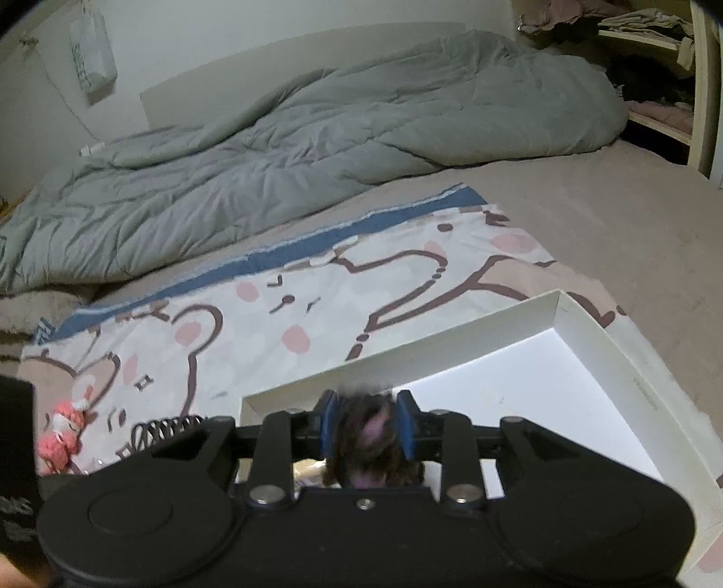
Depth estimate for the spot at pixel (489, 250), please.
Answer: It's about 0.411 meters away.
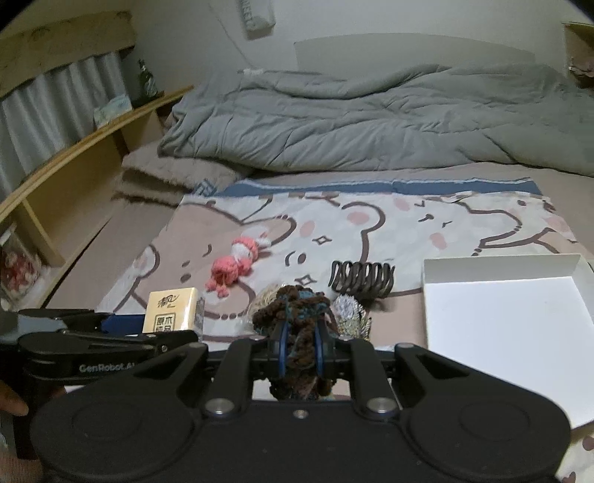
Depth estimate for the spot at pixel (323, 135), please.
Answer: It's about 0.760 meters away.
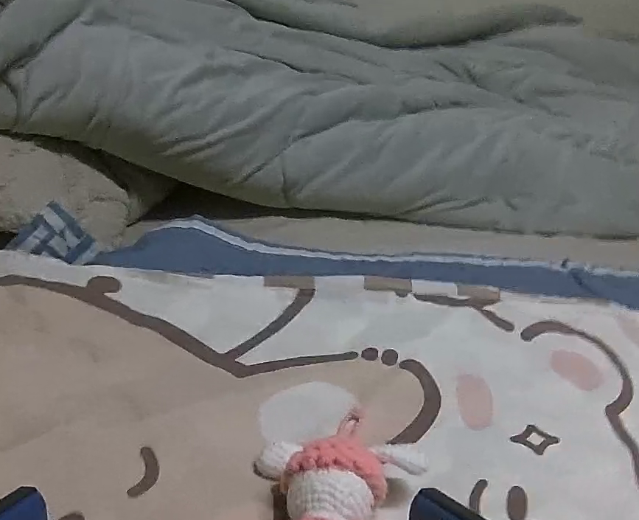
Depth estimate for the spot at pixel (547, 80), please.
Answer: It's about 0.821 meters away.
